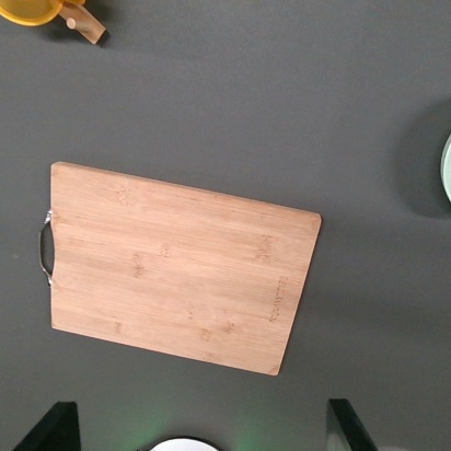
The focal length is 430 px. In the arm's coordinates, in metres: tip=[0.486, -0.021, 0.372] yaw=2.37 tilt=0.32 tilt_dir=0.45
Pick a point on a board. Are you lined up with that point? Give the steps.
Board: pixel (170, 268)
Spot straight below the gripper: (256, 202)
Offset right in the image ≈ -0.111 m
Offset up in the image ≈ -0.087 m
Image right, in the arm's axes = (cos(yaw), sin(yaw)) = (cos(2.37), sin(2.37)) = (-0.717, 0.697)
Image up, in the arm's axes = (-sin(yaw), cos(yaw)) = (-0.697, -0.717)
Move = offset right * image right + offset up * image up = -0.111 * (-0.717, 0.697) + (-0.087) * (-0.697, -0.717) = (0.140, -0.015) m
New position = tip + move = (0.486, -0.021) + (0.140, -0.015) = (0.626, -0.036) m
Distance to move = sqrt(0.140^2 + (-0.015)^2) = 0.141 m
Lined up (within 0.02 m)? 0.141 >= 0.02, so no
